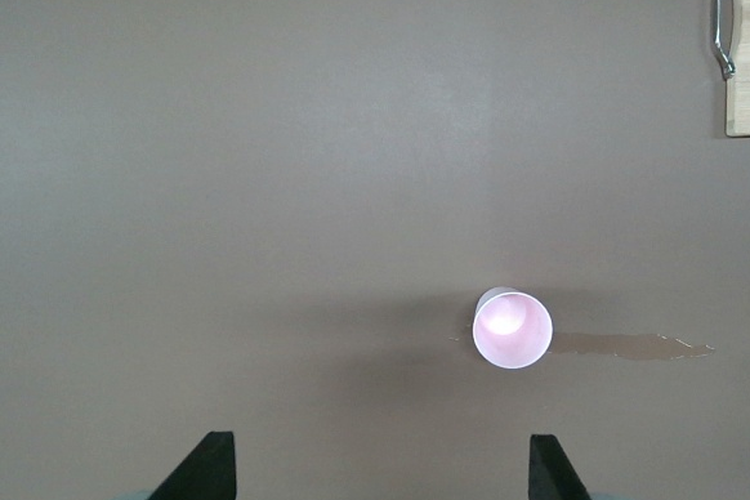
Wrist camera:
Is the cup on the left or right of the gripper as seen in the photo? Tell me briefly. From what I can see, right.
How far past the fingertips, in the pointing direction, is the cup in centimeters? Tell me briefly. Around 39.3 centimeters to go.
